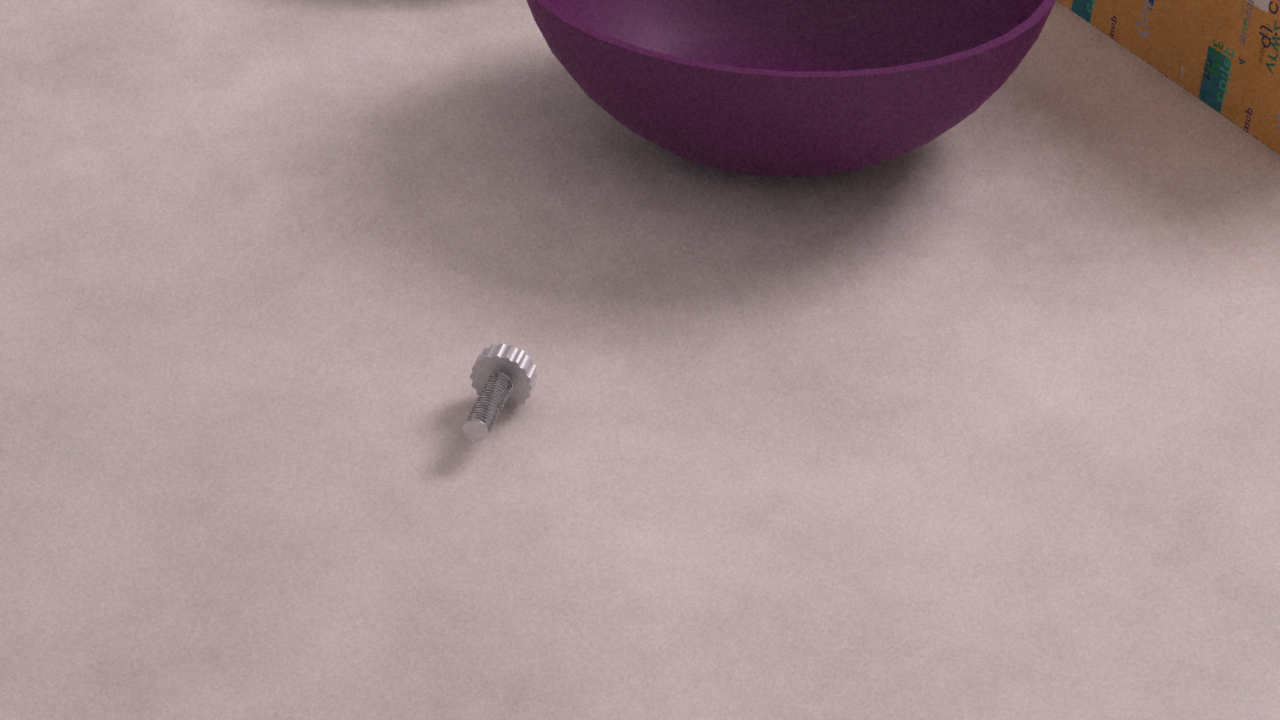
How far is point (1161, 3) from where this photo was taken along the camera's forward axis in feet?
1.911

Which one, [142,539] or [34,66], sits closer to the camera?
[142,539]

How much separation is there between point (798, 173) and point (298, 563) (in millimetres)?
186

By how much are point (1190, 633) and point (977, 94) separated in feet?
0.558

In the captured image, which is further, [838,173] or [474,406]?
[838,173]

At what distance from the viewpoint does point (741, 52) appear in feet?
1.924

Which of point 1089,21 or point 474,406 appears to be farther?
point 1089,21

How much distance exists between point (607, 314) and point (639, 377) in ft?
0.091

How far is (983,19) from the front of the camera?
0.559 m

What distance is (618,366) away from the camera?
458 millimetres

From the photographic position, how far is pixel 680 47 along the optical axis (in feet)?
1.913

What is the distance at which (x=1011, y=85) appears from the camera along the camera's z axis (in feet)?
1.911

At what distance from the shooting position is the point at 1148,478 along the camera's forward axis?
1.398 ft

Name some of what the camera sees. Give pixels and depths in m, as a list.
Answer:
- bolt (498, 386): 0.434 m

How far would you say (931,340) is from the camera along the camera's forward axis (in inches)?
18.47

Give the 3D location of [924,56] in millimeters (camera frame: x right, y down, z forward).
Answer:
(83, -88, 571)

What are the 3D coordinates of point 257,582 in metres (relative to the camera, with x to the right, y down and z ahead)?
(-0.077, 0.045, 0.393)
